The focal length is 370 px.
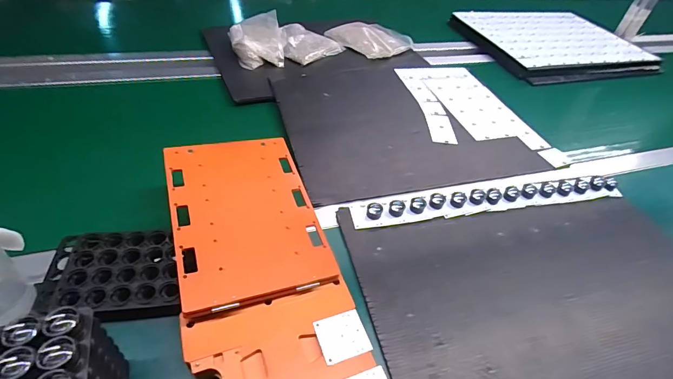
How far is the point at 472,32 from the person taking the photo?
1029mm

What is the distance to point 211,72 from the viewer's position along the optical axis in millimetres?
763

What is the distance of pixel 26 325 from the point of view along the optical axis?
0.259 metres

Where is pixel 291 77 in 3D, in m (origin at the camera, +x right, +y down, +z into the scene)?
(-0.092, -0.232, 0.755)

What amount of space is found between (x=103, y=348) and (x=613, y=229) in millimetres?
635

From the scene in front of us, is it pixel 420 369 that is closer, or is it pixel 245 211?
pixel 420 369

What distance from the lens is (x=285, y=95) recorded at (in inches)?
27.48

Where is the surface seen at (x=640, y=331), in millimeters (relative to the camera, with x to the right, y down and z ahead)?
(349, 163, 419)

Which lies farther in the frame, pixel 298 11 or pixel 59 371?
pixel 298 11

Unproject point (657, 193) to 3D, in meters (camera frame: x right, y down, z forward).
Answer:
(0.550, 0.007, 0.628)

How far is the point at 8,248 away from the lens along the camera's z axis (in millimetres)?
359

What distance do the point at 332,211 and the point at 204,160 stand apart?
18.5 centimetres

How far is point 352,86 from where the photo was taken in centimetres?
75.9

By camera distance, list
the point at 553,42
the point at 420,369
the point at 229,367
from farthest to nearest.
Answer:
the point at 553,42
the point at 420,369
the point at 229,367

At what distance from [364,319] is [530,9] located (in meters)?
1.264

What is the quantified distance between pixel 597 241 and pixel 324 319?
0.400 m

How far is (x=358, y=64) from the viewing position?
32.80 inches

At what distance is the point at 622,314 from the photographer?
1.414 ft

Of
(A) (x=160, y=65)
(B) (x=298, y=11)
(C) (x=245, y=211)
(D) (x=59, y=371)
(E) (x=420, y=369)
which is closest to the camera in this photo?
(D) (x=59, y=371)

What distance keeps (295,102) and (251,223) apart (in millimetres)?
336

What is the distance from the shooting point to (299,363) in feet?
1.121

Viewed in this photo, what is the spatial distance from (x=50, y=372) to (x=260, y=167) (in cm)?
29.9

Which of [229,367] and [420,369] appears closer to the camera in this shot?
[229,367]
